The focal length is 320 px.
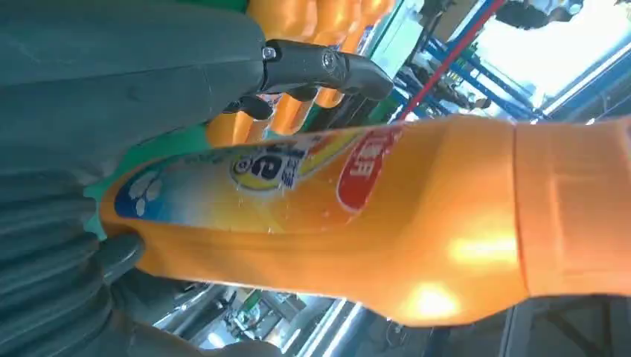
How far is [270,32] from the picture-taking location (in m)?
0.325

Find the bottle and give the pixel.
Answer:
[371,216]

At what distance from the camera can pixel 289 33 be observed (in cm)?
33.2

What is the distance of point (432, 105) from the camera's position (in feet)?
8.868
